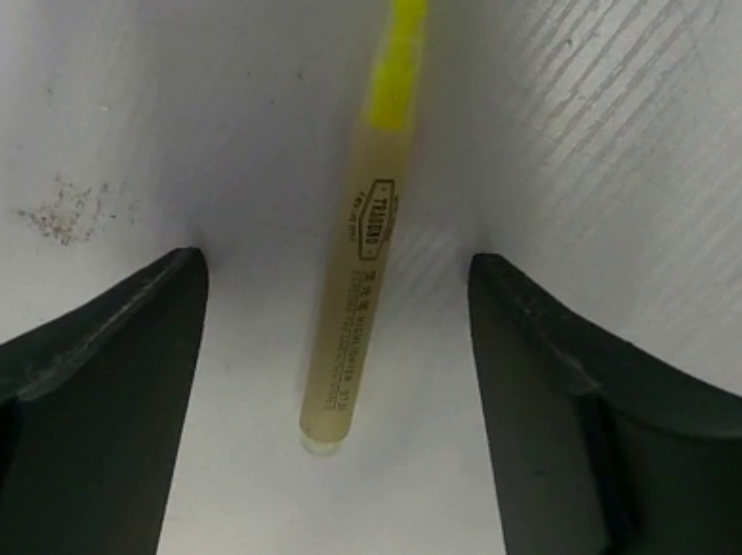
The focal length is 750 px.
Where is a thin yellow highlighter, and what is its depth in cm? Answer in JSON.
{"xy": [365, 191], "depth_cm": 13.9}
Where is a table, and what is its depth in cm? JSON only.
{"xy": [716, 0], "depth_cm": 12.1}
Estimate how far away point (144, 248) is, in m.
0.148
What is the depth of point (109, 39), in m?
0.127
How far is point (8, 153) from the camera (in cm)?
13.8
